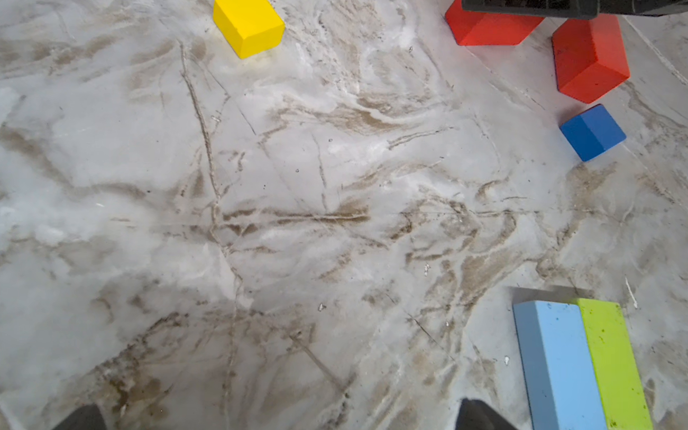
[INFO] the surface at column 357, row 20 z-depth: 25.4 cm
[INFO] the surface at column 457, row 230 depth from viewpoint: 22.2 cm
[INFO] the surface at column 464, row 429 vs the surface at column 520, row 37 farther: The surface at column 520, row 37
[INFO] Euclidean distance the surface at column 520, row 37 to the surface at column 464, row 429: 28.9 cm
[INFO] line length the surface at column 558, row 371 to the surface at column 357, row 20: 22.7 cm
[INFO] measured depth of the surface at column 379, row 270: 19.2 cm
[INFO] the surface at column 379, row 270 ↔ the surface at column 457, row 230 distance: 5.8 cm
